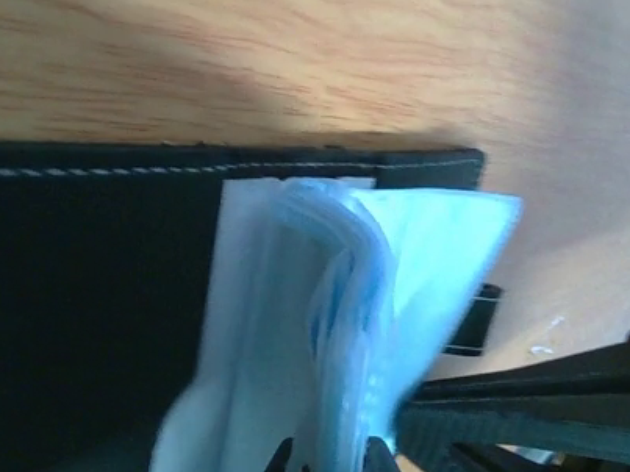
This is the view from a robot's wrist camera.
Q: distance camera the black cover seen at (21, 307)
(Unit: cm) Leave out the unit.
A: 8.1
Q: distance camera the spot at (121, 189)
(Unit: cm) Leave out the unit.
A: 8.8
Q: Identify whichever of the spot at (24, 91) and the spot at (149, 319) lies farther from the camera.
A: spot at (149, 319)
Q: Based on this photo, what's the distance between the black cover seen at (21, 307) and the spot at (149, 319)? (Unit: cm) Leave out the unit.
A: 2.1
Q: What distance is the spot at (17, 328) from the camera at? (Unit: cm) Leave out the unit.
A: 8.2
Q: Give the depth of the spot at (63, 385) relative to the camera. (Unit: cm) Leave out the unit.
A: 9.0
